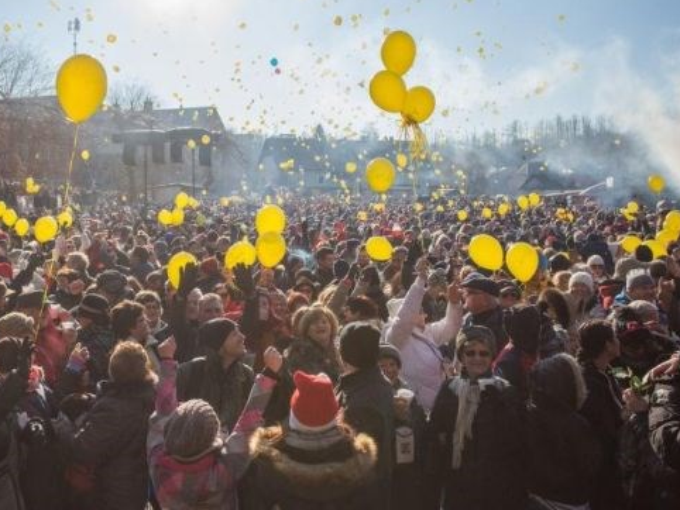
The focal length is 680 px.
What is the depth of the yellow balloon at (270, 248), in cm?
670.3
